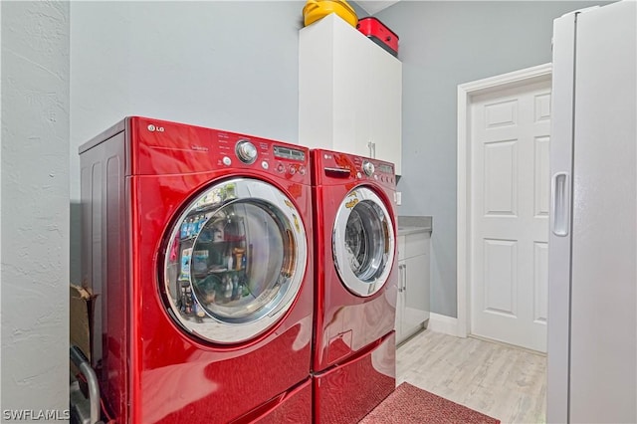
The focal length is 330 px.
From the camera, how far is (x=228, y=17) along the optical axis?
197 centimetres

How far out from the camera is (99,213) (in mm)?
1064

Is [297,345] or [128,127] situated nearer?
[128,127]

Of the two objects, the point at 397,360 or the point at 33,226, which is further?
the point at 397,360

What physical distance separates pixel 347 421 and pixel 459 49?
8.77 ft

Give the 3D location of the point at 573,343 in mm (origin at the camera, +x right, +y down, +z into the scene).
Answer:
(836, 432, 1095)

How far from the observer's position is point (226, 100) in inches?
76.7

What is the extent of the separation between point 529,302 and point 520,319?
0.49 ft

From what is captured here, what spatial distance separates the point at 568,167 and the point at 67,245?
1.45 metres

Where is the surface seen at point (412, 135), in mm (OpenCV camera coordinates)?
(813, -658, 2891)

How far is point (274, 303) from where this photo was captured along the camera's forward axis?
3.73 feet

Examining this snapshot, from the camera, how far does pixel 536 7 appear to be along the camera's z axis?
2.28 m

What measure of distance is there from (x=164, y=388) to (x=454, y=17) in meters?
3.06

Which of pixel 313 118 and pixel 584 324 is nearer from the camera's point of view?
pixel 584 324

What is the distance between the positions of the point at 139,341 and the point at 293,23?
2.28 metres

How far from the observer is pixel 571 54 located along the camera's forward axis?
1.10m

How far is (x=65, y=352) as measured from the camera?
2.45ft

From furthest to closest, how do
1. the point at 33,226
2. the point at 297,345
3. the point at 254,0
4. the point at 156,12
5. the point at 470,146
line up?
the point at 470,146
the point at 254,0
the point at 156,12
the point at 297,345
the point at 33,226

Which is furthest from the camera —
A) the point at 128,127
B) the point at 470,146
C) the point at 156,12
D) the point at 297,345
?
the point at 470,146

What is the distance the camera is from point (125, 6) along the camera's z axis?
5.06 ft

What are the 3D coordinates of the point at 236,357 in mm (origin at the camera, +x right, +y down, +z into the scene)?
(-253, 450, 1031)

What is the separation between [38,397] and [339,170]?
43.9 inches

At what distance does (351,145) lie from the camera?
2.34 metres
